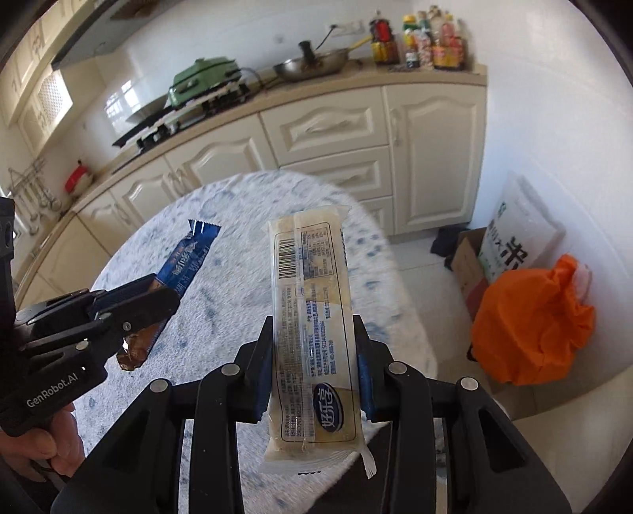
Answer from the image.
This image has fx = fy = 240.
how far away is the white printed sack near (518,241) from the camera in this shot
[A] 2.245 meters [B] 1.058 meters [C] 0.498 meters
C

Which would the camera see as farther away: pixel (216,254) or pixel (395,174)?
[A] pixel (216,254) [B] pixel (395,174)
B

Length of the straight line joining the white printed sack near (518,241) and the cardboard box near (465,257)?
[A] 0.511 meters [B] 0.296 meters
B

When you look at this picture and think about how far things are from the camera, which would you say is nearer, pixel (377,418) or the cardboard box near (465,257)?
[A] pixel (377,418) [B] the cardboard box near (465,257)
A

